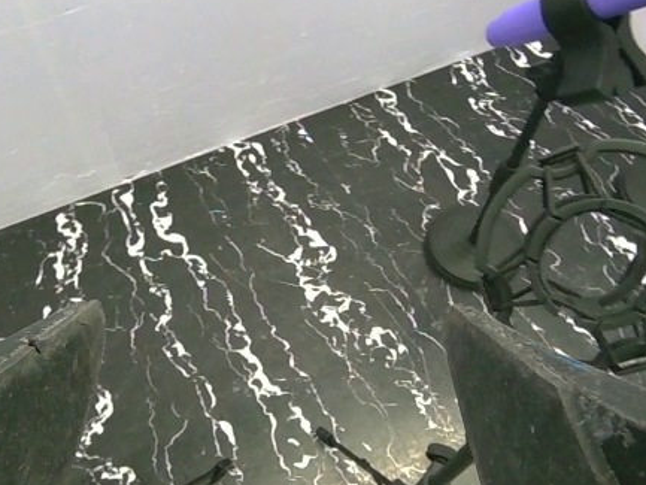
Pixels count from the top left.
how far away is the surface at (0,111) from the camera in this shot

56.8 cm

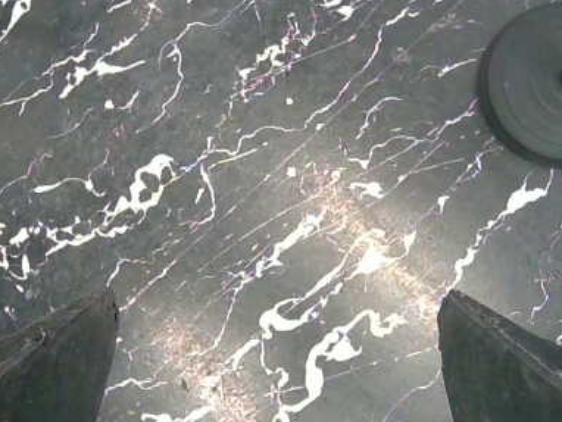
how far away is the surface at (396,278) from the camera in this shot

38.5 cm

